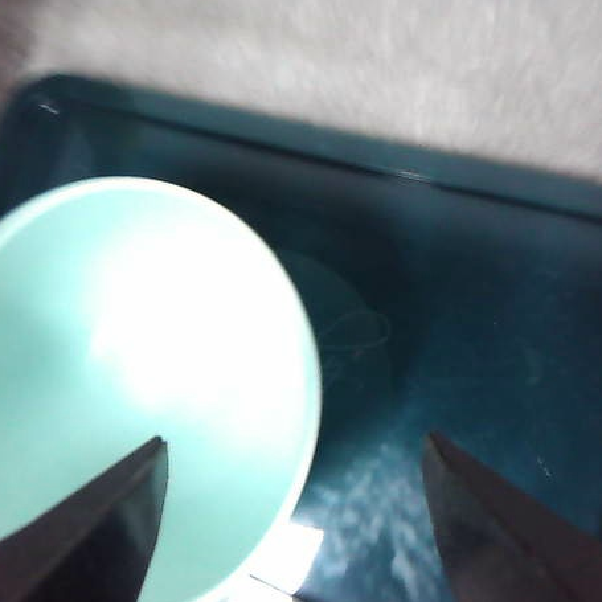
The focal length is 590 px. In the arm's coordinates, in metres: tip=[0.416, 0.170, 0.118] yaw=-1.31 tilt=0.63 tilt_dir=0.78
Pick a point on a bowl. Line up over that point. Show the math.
Bowl: pixel (115, 393)
Where the gripper would land: (373, 438)
Error right in the picture ≈ -0.092 m
Error up in the picture ≈ 0.014 m
Picture right, in the arm's axes = (cos(yaw), sin(yaw)) = (cos(-1.31), sin(-1.31)) = (0.258, -0.966)
Picture up, in the arm's axes = (-sin(yaw), cos(yaw)) = (0.966, 0.258)
Move = error right · picture right + error up · picture up = -0.092 · (0.258, -0.966) + 0.014 · (0.966, 0.258) = (-0.010, 0.092) m
Target = tip + move = (0.416, 0.170) + (-0.010, 0.092) = (0.406, 0.262) m
Length of the move = √((-0.010)² + 0.092²) = 0.093 m
Lined up already (within 0.02 m)? 0.093 ≥ 0.02, so no
